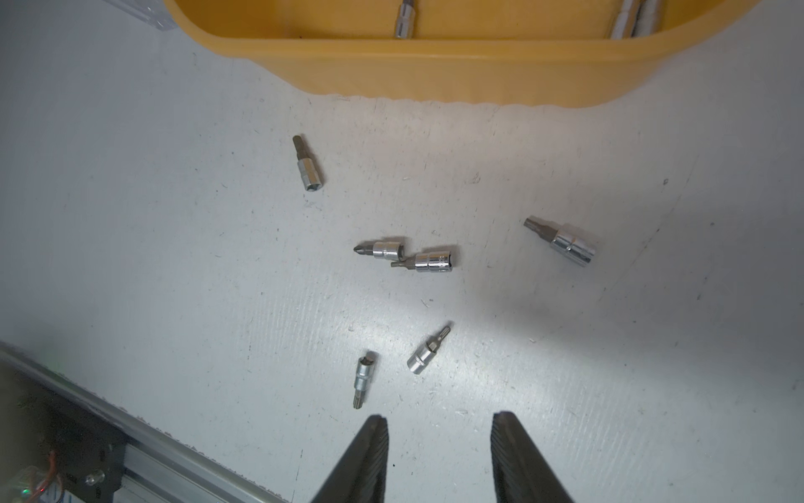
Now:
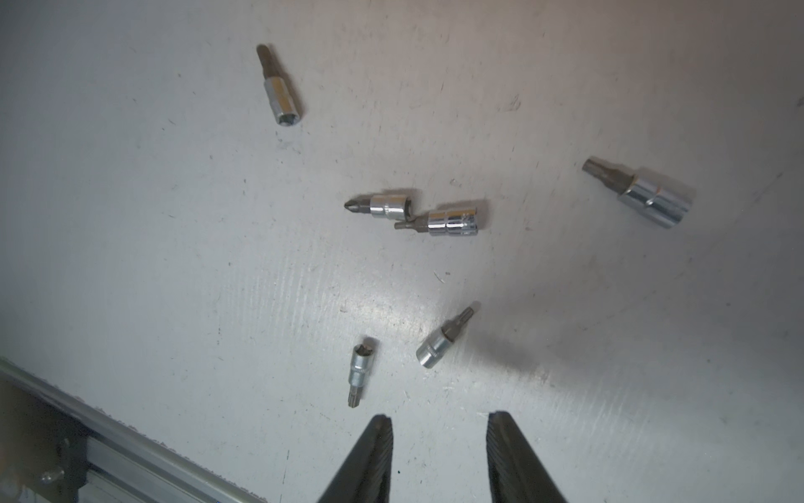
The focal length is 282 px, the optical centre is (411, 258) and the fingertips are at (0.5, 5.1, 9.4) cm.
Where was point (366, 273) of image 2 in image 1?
[369, 300]
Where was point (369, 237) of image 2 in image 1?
[372, 273]
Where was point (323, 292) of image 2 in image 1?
[335, 315]
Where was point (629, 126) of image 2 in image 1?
[554, 195]
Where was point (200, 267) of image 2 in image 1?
[237, 296]
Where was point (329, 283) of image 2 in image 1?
[340, 308]
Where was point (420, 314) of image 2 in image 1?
[410, 332]
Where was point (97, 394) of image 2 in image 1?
[139, 404]
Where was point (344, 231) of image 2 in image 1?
[353, 268]
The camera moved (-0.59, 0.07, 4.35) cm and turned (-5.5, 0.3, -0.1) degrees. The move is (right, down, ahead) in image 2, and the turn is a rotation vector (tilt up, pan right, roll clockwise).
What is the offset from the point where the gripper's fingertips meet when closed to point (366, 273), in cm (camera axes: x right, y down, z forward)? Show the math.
In image 1: (369, 300)
Lens distortion: small
With the camera's turn undone = (369, 300) rotated by (5.5, -0.3, 0.1) degrees = (368, 273)
Parallax in x = 368 - 366 = 2 px, too small to triangulate
Depth ≈ 13.9 cm
Right of the camera = (x - centre x) * depth / focal length = (366 - 411) * 13.9 / 282 = -2.2 cm
Down from the camera = (y - centre y) * depth / focal length = (273 - 258) * 13.9 / 282 = 0.7 cm
From the fingertips = (right, down, depth) - fingertips = (-2.2, 0.7, 13.9) - (0.5, 5.1, 9.4) = (-2.7, -4.4, 4.5) cm
Would closing now pinch that exact spot? no
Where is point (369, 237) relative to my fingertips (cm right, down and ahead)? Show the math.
In image 1: (372, 273)
Lens distortion: small
With the camera's turn undone = (372, 273) rotated by (5.5, -0.3, 0.1) degrees = (371, 246)
Parallax in y = 246 - 237 = 9 px, too small to triangulate
Depth ≈ 13.6 cm
Right of the camera = (x - centre x) * depth / focal length = (369 - 411) * 13.6 / 282 = -2.0 cm
Down from the camera = (y - centre y) * depth / focal length = (237 - 258) * 13.6 / 282 = -1.0 cm
From the fingertips = (right, down, depth) - fingertips = (-2.0, -1.0, 13.6) - (0.5, 5.1, 9.4) = (-2.5, -6.1, 4.2) cm
Would closing now pinch that exact spot? no
